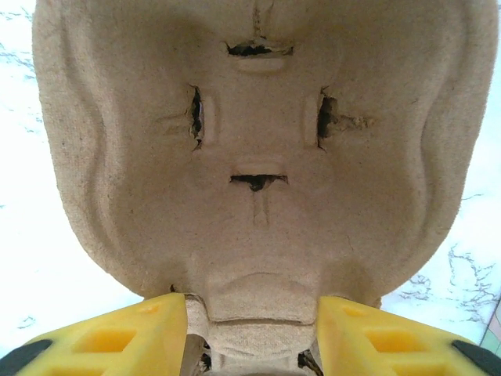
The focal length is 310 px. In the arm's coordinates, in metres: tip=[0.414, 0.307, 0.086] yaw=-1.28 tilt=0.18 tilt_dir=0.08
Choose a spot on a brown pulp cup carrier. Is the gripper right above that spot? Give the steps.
Brown pulp cup carrier: pixel (258, 157)
Going straight down, the gripper lands at: (252, 309)
Gap right in the picture ≈ 0.004 m
Gap up in the picture ≈ 0.042 m
Picture right, in the arm's axes = (cos(yaw), sin(yaw)) = (cos(-1.28), sin(-1.28)) = (0.287, -0.958)
Picture up, in the arm's axes = (-sin(yaw), cos(yaw)) = (0.958, 0.287)
Move = gap right * picture right + gap up * picture up = 0.004 * (0.287, -0.958) + 0.042 * (0.958, 0.287) = (0.041, 0.008) m
New position = tip + move = (0.414, 0.307) + (0.041, 0.008) = (0.455, 0.315) m
Length of the move = sqrt(0.041^2 + 0.008^2) = 0.042 m
Lined up (within 0.02 m)? 0.042 >= 0.02, so no
